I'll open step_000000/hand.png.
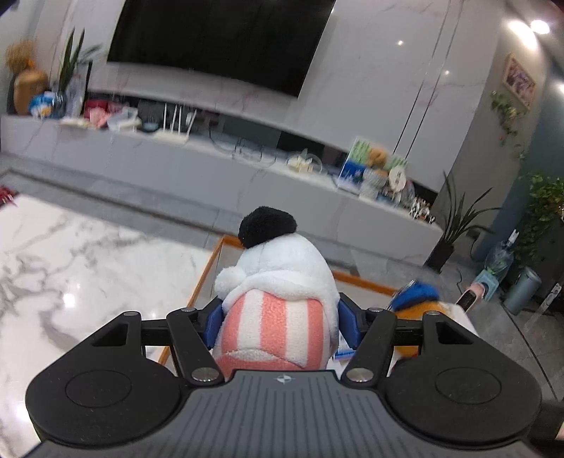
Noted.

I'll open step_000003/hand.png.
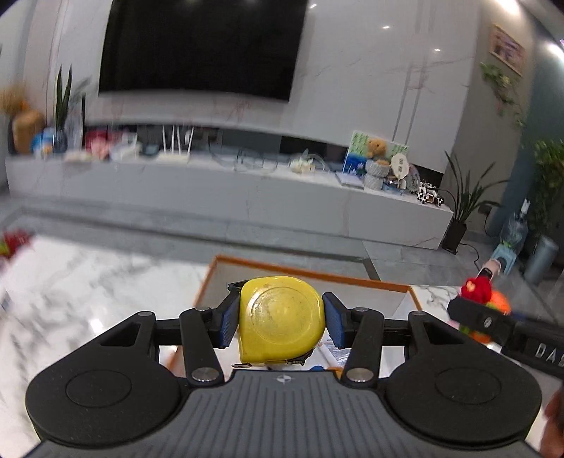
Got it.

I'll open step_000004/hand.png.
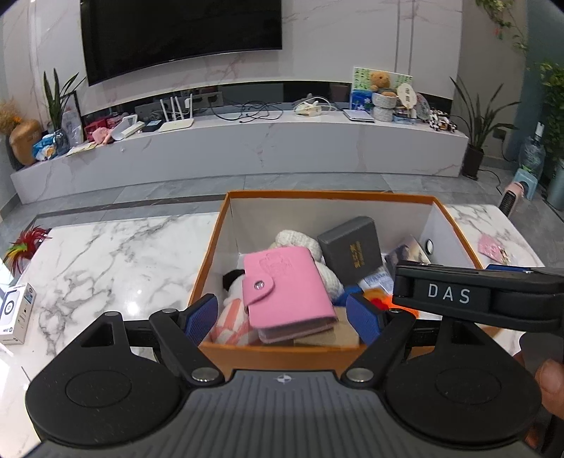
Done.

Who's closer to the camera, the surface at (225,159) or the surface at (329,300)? surface at (329,300)
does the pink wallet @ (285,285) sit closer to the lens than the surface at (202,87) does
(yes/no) yes
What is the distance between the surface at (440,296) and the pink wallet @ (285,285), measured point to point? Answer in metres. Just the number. 0.157
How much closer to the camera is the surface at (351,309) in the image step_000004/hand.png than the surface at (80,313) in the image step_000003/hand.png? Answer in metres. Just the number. 0.190
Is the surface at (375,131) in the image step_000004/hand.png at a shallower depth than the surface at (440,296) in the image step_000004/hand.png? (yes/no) no
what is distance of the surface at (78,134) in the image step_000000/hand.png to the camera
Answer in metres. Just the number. 1.118
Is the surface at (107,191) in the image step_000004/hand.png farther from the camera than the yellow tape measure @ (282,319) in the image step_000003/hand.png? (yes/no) yes
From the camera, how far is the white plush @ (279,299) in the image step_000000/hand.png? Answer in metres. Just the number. 0.111
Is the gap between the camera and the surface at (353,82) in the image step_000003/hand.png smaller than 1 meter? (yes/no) no
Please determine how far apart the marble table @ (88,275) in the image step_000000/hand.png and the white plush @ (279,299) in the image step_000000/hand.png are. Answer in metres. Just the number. 0.349
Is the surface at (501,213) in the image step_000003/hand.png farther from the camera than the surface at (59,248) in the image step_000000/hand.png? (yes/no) yes
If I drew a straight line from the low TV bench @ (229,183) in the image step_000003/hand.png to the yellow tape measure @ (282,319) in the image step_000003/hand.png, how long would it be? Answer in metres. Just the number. 1.306
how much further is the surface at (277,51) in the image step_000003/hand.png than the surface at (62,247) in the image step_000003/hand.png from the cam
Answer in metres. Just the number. 0.706
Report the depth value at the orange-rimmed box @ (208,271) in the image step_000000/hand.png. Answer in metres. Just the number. 0.262
